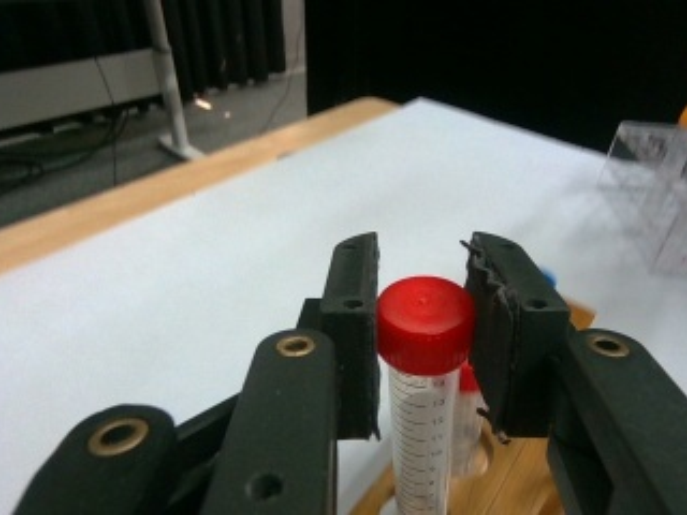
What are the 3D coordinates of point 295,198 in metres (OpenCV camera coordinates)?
(-0.046, -0.058, 0.463)

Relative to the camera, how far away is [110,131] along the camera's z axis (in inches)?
81.83

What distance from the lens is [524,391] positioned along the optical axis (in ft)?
0.244

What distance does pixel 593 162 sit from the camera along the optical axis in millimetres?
553

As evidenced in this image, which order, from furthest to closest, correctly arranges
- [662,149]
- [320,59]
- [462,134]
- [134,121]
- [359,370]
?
[134,121] → [320,59] → [462,134] → [662,149] → [359,370]

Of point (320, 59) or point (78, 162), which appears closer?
point (320, 59)

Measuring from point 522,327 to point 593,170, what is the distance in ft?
1.807

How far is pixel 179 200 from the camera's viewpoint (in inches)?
17.91

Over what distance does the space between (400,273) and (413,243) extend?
46mm

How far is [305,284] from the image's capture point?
1.188ft

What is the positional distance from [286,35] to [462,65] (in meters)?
1.695

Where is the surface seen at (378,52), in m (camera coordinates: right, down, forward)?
(0.115, -0.649, 1.468)

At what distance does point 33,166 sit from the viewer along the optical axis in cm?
181.8

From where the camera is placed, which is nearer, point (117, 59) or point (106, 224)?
point (106, 224)

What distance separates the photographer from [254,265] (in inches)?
14.97

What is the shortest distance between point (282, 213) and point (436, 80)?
1.099 metres

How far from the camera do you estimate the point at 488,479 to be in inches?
6.00

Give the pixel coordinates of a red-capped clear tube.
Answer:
[424,355]
